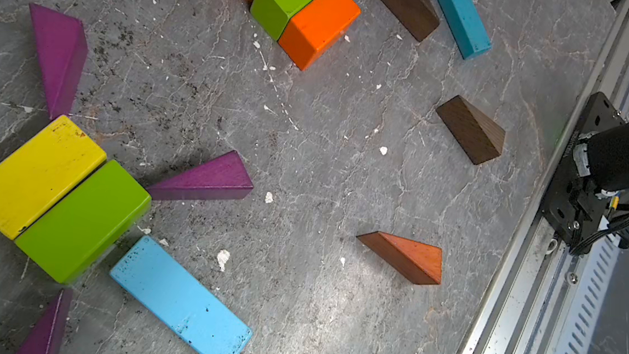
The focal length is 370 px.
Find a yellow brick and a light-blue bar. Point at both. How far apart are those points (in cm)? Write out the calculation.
Yellow brick: at (33, 176), depth ≈ 18.7 cm
Light-blue bar: at (180, 301), depth ≈ 21.7 cm
Gap in the image plane ≈ 9.2 cm
Depth gap = 21.7 - 18.7 = 3.0 cm
Straight-line distance = √(gap in the image plane² + depth gap²) = √(9.2² + 3.0²) = 9.7 cm
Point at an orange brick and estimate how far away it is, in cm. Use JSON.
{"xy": [320, 24], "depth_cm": 27.7}
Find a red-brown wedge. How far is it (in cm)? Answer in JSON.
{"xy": [402, 256], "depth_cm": 27.4}
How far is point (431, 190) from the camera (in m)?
0.33
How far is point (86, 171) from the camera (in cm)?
19.7
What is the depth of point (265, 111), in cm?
27.8
